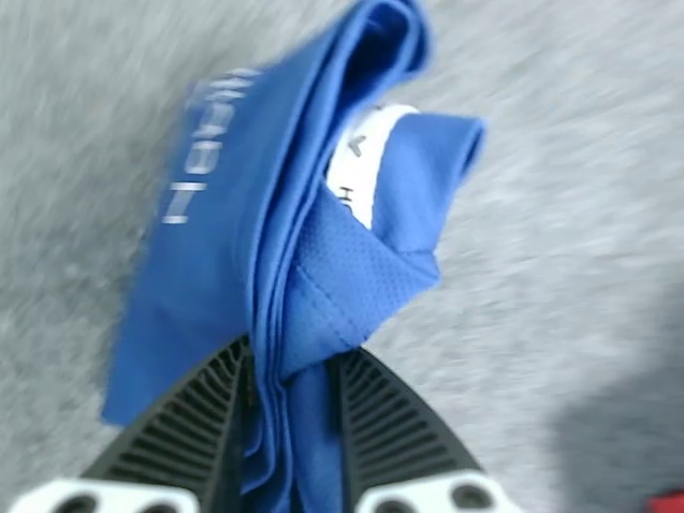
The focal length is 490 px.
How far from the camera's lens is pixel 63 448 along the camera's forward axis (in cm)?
24.6

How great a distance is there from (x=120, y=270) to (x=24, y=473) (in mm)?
113

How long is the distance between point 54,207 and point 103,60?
84mm

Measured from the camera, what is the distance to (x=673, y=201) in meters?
0.242

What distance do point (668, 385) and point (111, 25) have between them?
33.9 centimetres

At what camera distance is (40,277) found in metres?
0.257

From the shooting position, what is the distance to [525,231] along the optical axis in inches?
9.63

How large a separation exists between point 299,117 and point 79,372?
21.0 centimetres

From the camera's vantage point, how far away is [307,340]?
0.110 metres

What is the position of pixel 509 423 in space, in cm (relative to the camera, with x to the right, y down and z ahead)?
(8.1, 8.0, 23.7)

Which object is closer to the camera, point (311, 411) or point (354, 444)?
point (354, 444)

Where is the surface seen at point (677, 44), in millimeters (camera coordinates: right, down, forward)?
(172, -109, 250)

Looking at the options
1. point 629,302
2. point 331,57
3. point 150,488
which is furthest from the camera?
point 629,302

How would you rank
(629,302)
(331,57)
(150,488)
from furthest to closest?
(629,302) → (331,57) → (150,488)

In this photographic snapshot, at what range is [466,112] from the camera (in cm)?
25.2

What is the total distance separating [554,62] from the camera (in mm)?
252

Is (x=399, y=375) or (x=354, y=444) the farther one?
(x=399, y=375)

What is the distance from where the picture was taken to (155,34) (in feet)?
0.860

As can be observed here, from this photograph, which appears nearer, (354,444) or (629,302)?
(354,444)

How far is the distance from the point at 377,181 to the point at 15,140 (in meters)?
0.244

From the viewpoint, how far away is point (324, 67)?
0.106 m

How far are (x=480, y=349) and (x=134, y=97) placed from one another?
0.732 feet

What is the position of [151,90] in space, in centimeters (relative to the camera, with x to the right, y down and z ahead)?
(-10.2, -8.9, 26.0)
